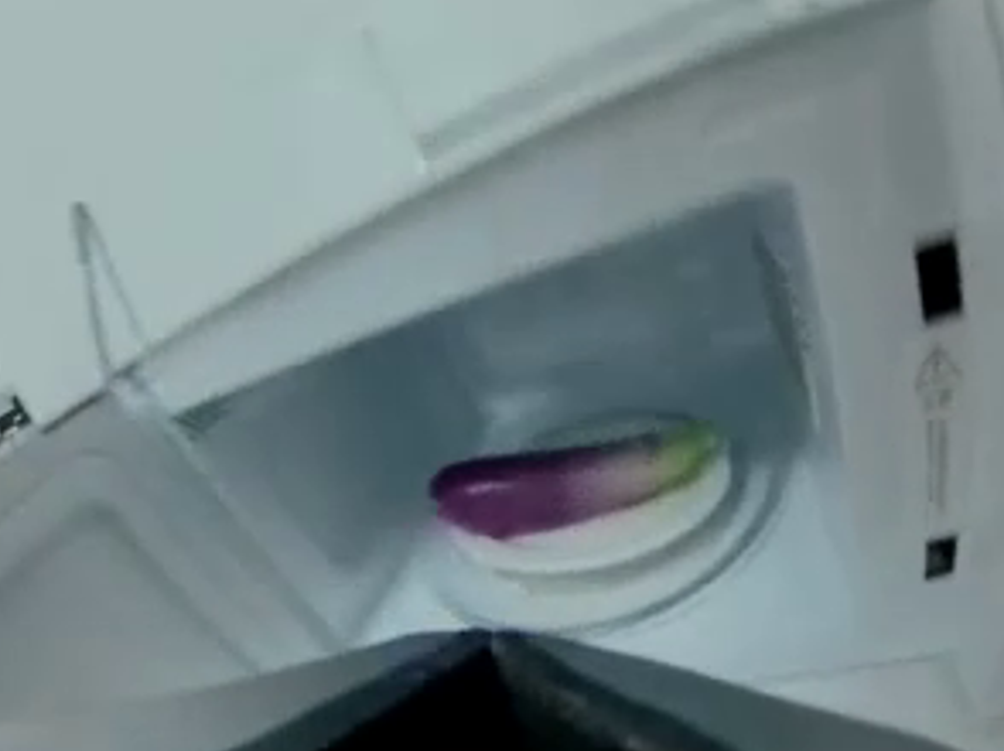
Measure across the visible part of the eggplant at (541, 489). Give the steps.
Physical size ≈ 16.0 cm
Edges: (437, 508), (713, 458)
Size in the image = √((713 − 437)² + (508 − 458)²) = 280 px
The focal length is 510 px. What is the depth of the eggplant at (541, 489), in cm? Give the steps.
Depth = focal length × physical size / size in the image = 510 × 16.0 / 280 = 29.1 cm
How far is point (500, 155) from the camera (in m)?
0.127
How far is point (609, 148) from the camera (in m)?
0.118
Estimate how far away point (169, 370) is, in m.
0.219
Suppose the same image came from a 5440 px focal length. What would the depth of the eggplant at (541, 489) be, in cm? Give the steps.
Depth = focal length × physical size / size in the image = 5440 × 16.0 / 280 = 310.9 cm
